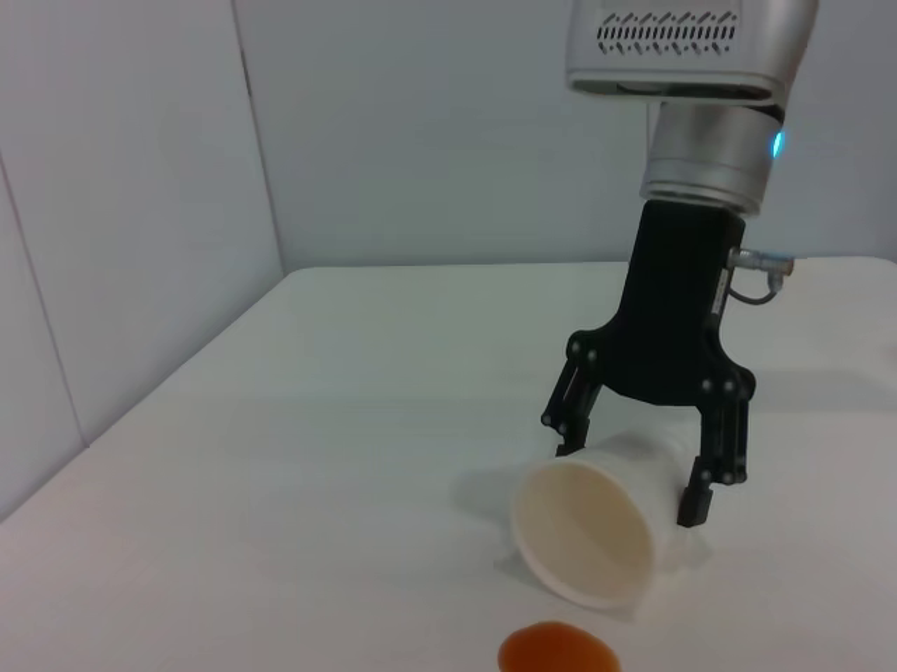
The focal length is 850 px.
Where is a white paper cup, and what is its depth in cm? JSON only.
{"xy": [593, 511], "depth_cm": 40.8}
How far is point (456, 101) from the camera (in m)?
0.820
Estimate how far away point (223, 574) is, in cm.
44.7
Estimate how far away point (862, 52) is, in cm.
73.3
